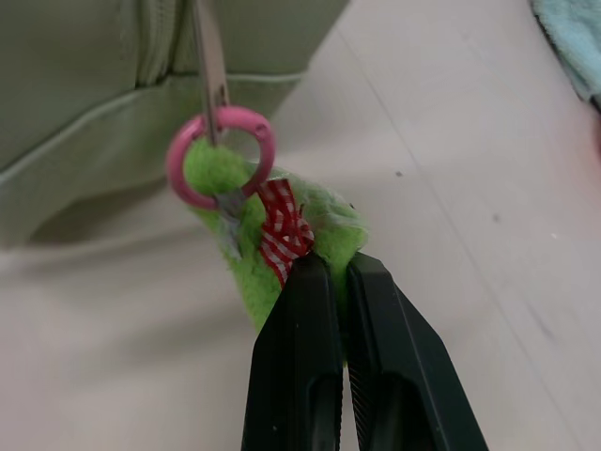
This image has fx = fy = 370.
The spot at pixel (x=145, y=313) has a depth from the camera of 138 mm.
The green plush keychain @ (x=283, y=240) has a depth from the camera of 91 mm.
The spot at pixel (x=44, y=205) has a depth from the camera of 113 mm.
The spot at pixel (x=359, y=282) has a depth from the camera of 76 mm.
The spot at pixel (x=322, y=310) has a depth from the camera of 69 mm.
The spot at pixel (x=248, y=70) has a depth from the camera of 108 mm.
